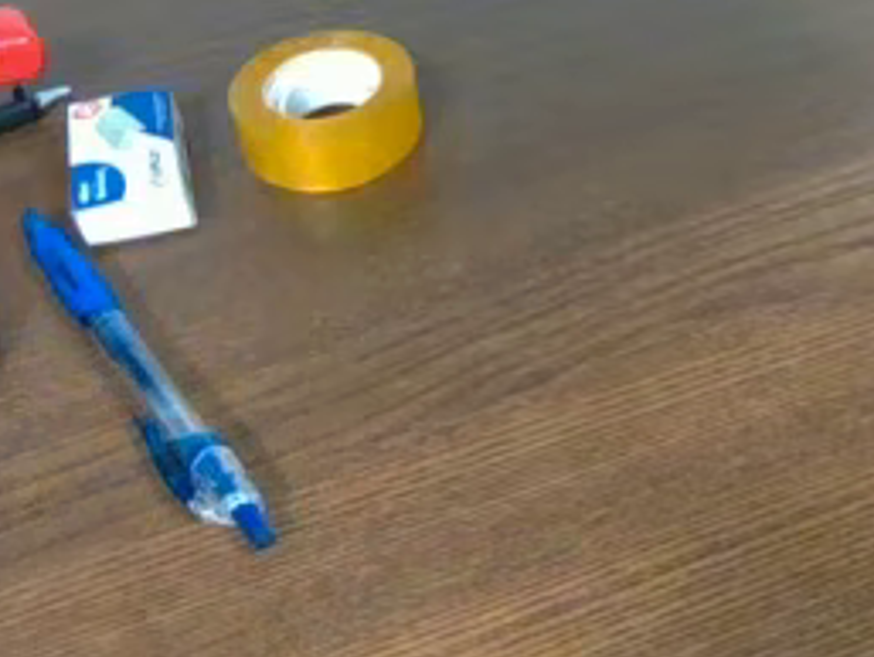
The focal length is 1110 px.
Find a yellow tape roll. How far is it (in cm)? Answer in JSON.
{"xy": [321, 97], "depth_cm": 32.9}
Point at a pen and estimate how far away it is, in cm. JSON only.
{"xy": [198, 468], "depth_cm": 25.3}
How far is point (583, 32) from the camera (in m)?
0.37
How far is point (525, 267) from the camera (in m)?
0.30
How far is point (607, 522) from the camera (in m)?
0.25
